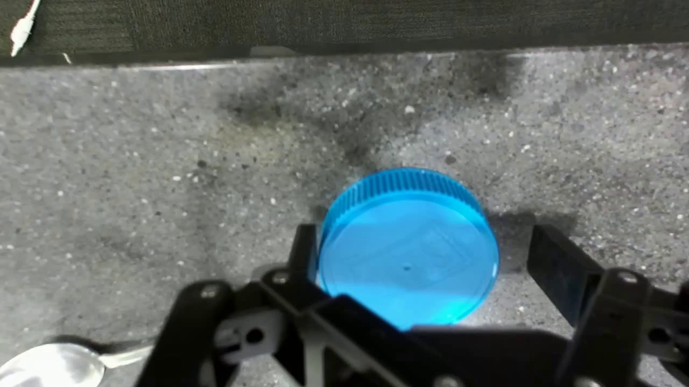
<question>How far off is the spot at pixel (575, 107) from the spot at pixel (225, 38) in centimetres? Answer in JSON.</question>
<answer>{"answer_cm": 106.3}</answer>
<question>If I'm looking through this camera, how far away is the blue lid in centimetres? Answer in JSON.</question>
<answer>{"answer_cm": 14.6}</answer>
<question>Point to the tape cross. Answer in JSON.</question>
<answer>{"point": null}</answer>
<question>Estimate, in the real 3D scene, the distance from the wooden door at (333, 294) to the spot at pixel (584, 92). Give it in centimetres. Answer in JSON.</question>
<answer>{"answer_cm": null}</answer>
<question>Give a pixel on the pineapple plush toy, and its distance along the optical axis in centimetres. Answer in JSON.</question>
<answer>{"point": null, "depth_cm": null}</answer>
